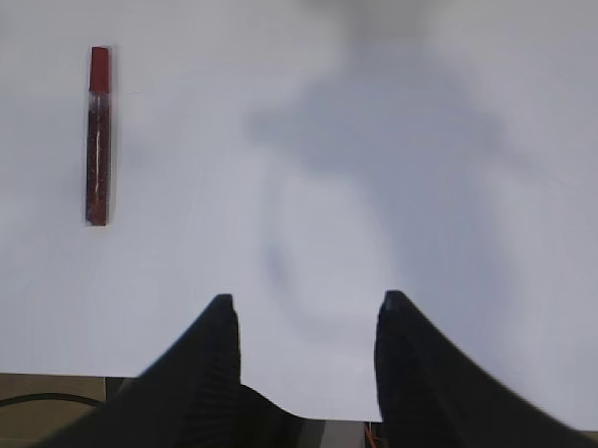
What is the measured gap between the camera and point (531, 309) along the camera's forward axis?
33.5 cm

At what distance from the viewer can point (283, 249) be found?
358 mm

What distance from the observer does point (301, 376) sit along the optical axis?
360 millimetres

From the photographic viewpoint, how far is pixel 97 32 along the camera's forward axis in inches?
14.74

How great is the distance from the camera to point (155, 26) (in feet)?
1.207

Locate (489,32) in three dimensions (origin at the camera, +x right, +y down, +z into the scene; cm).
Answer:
(12.9, -13.1, 33.4)

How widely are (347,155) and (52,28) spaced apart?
0.244 metres

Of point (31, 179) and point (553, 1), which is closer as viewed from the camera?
point (553, 1)

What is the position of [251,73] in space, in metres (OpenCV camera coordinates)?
(-0.035, -0.109, 0.358)

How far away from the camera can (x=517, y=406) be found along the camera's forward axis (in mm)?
73

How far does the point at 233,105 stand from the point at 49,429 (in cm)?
115.8

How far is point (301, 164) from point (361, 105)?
5.9 cm

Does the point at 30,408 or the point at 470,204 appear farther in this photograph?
the point at 30,408

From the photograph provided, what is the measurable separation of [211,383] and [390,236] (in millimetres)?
269

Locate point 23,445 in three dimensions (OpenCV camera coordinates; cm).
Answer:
(-65.0, 52.3, 122.9)

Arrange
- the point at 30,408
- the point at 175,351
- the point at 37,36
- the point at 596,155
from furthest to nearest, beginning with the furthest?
the point at 30,408 → the point at 37,36 → the point at 596,155 → the point at 175,351

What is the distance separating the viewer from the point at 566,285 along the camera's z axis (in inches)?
13.06

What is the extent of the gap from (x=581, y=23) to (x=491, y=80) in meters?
0.068

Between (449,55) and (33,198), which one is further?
(33,198)

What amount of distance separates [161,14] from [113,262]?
18.6 cm

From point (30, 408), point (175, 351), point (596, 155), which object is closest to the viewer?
point (175, 351)

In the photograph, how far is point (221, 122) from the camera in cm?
36.3

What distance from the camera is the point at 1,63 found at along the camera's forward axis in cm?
38.6
